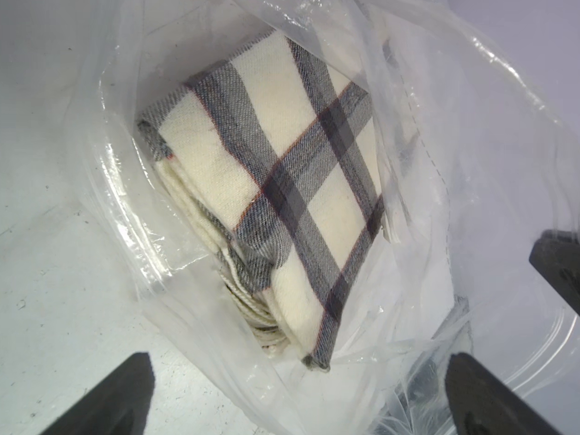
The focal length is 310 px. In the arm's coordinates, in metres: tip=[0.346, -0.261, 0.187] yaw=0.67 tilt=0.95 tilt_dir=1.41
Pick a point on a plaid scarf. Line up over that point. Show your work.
Plaid scarf: pixel (290, 162)
Going straight down, the gripper lands at: (130, 294)
Gap right in the picture ≈ 0.113 m
Gap up in the picture ≈ 0.098 m
Picture right, in the arm's axes = (cos(yaw), sin(yaw)) = (cos(0.67), sin(0.67)) = (0.784, 0.621)
Picture up, in the arm's axes = (-sin(yaw), cos(yaw)) = (-0.621, 0.784)
Move = gap right * picture right + gap up * picture up = 0.113 * (0.784, 0.621) + 0.098 * (-0.621, 0.784) = (0.028, 0.147) m
Target = tip + move = (0.346, -0.261) + (0.028, 0.147) = (0.374, -0.114) m
Distance to move = sqrt(0.028^2 + 0.147^2) = 0.150 m
Lined up to begin with (within 0.02 m)? 0.150 >= 0.02, so no
